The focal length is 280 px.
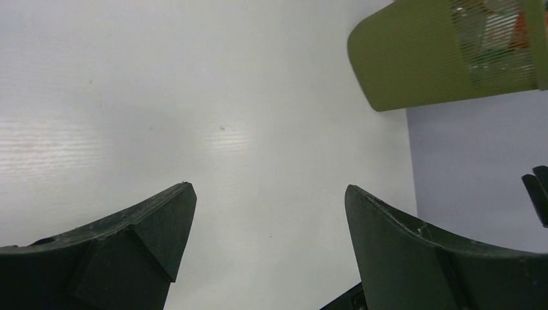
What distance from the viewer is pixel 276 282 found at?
0.406m

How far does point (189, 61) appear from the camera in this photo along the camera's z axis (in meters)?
0.343

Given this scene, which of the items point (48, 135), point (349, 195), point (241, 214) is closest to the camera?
point (349, 195)

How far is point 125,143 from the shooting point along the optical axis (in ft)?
0.940

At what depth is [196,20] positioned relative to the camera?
1.157ft

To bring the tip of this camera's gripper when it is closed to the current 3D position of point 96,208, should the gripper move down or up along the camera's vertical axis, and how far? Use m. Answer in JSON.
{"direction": "down", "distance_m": 0.032}

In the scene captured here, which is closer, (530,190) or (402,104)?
(530,190)

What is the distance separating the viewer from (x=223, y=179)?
1.187ft

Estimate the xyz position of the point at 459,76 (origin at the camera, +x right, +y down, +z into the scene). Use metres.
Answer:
(0.316, -0.142, 0.482)

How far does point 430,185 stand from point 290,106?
55.0 cm

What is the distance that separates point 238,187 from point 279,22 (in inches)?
10.97

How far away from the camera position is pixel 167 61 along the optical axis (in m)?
0.324

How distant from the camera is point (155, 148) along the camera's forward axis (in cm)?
30.6

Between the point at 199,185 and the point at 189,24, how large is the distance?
0.199 metres

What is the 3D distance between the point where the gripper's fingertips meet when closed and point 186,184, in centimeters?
4.2

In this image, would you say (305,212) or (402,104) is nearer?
(305,212)

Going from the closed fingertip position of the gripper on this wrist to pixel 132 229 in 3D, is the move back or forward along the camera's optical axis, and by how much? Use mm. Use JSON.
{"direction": "back", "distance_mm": 63}

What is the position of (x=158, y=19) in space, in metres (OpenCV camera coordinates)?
(-0.138, -0.160, 0.320)

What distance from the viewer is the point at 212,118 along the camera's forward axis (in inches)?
14.11

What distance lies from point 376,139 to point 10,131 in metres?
0.609

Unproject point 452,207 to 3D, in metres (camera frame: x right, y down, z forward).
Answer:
(0.472, 0.133, 0.750)

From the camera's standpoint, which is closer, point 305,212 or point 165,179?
point 165,179

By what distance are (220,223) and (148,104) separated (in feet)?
0.538

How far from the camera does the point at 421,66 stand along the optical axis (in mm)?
507

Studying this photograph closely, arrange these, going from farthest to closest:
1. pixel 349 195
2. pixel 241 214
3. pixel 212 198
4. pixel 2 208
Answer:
1. pixel 241 214
2. pixel 212 198
3. pixel 2 208
4. pixel 349 195

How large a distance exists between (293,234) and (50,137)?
327mm

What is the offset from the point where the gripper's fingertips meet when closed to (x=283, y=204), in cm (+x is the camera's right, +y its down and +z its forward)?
(1.3, 5.4, 27.9)
